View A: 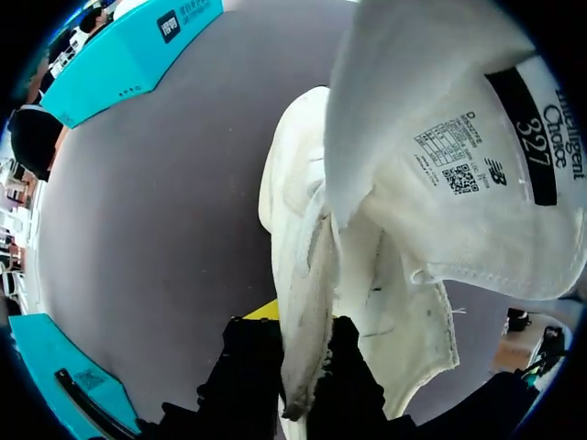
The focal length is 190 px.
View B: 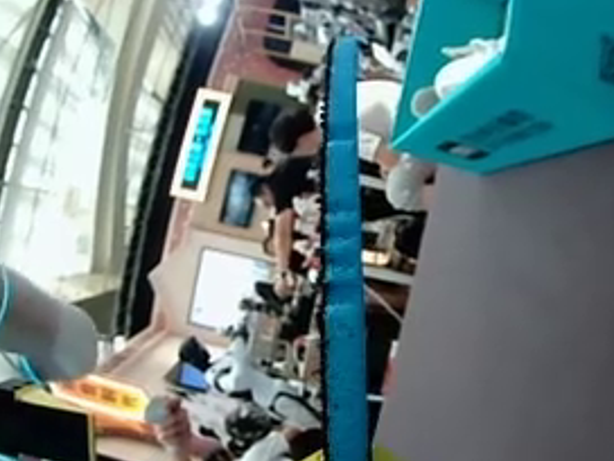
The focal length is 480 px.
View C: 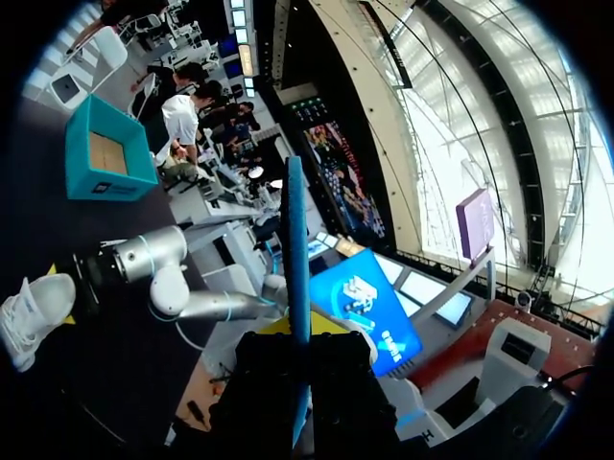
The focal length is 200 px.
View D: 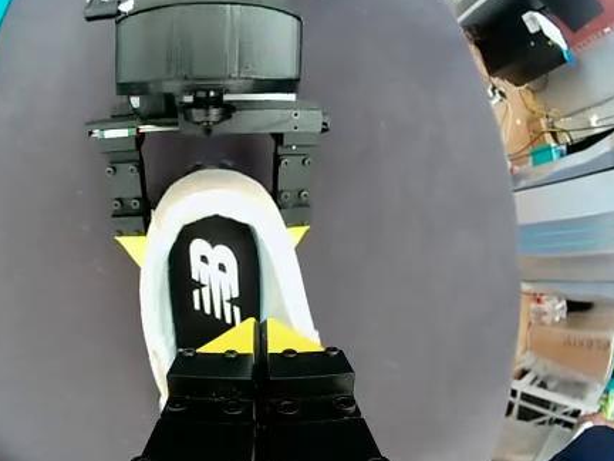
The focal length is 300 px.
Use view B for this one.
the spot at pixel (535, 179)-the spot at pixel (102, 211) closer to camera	the spot at pixel (535, 179)
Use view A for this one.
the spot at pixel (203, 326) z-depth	5.5 inches
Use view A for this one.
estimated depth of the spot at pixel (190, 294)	5.6 inches
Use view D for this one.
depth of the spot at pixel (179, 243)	6.8 inches
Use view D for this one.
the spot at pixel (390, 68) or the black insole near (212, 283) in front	the black insole near (212, 283)
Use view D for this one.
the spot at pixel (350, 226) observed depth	10.2 inches
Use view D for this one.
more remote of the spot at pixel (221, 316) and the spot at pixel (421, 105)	the spot at pixel (421, 105)
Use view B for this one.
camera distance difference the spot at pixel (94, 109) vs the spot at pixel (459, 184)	235.6 inches
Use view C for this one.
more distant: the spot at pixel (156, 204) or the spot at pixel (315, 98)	the spot at pixel (315, 98)
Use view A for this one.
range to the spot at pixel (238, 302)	5.7 inches
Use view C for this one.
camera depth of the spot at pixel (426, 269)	177.2 inches
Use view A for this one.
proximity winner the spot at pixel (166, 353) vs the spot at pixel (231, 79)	the spot at pixel (166, 353)
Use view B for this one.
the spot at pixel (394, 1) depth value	173.3 inches
